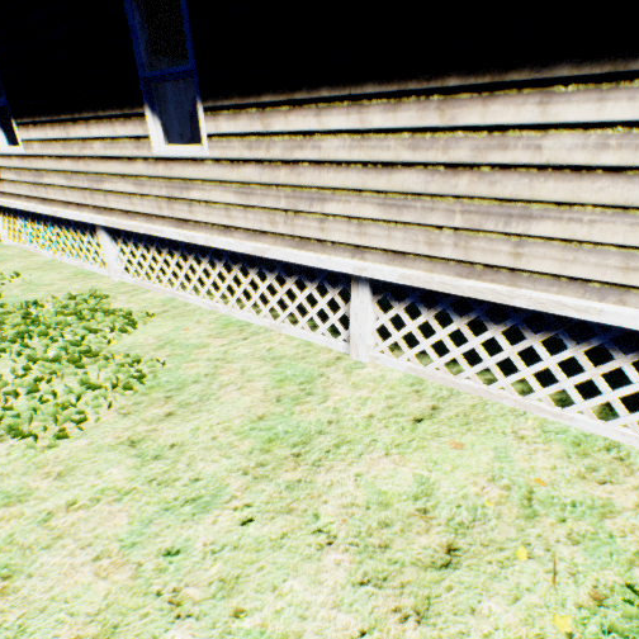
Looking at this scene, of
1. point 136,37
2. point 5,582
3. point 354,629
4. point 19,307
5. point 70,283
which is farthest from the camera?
point 70,283

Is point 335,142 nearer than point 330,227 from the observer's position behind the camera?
Yes

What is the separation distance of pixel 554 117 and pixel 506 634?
2.95 meters

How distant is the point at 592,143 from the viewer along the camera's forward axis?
253cm

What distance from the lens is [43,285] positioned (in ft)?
22.9

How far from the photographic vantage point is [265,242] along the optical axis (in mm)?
4572

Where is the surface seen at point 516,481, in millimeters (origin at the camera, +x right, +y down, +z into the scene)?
(1366, 1121, 2701)

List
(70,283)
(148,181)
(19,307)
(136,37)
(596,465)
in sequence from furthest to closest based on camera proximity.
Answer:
(70,283) > (19,307) > (148,181) > (136,37) > (596,465)

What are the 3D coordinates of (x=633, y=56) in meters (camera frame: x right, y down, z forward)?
(1.75, -1.46, 2.30)

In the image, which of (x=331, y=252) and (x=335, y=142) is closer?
(x=335, y=142)

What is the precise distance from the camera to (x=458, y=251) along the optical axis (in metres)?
3.26

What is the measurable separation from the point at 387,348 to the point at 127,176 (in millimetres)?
4346

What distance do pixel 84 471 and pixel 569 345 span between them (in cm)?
376

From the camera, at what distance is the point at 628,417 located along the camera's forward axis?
9.66 feet

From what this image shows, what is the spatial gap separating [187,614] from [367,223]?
311 cm

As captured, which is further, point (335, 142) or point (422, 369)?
point (422, 369)

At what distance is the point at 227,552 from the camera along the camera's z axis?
90.7 inches

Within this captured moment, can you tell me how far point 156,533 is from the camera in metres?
2.44

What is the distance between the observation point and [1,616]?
6.65ft

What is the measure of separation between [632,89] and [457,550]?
9.26 feet

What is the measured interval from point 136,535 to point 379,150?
10.8 ft

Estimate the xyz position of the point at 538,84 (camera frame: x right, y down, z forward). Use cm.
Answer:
(138, -147, 261)

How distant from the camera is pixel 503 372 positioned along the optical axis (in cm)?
400
